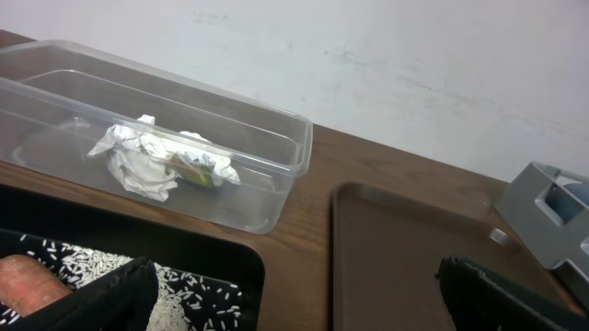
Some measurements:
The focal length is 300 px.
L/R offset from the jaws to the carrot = Left 167 mm
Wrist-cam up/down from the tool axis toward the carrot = Down
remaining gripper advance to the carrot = 63 mm
